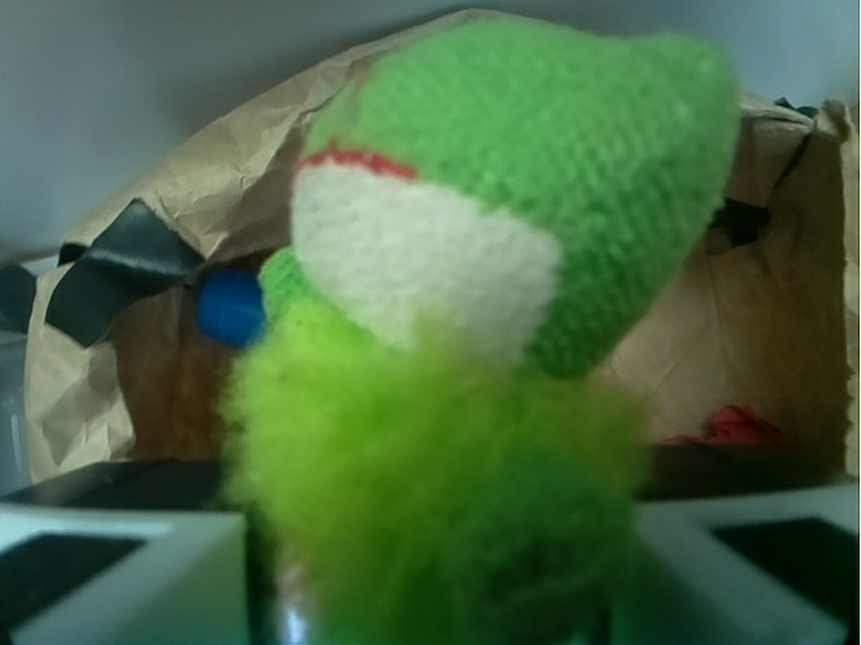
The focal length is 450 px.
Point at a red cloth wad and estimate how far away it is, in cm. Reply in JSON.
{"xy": [733, 426], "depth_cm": 16.1}
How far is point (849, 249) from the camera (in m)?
0.08
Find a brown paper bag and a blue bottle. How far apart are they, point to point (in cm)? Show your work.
Brown paper bag: pixel (175, 203), depth ≈ 11.0 cm
Blue bottle: pixel (232, 308), depth ≈ 19.0 cm
Offset across the image ≈ 2.9 cm
Depth offset = 19.0 - 11.0 = 8.0 cm
Total distance = √(offset across the image² + depth offset²) = √(2.9² + 8.0²) = 8.5 cm
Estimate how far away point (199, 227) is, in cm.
11.4
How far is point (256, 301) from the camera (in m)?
0.19
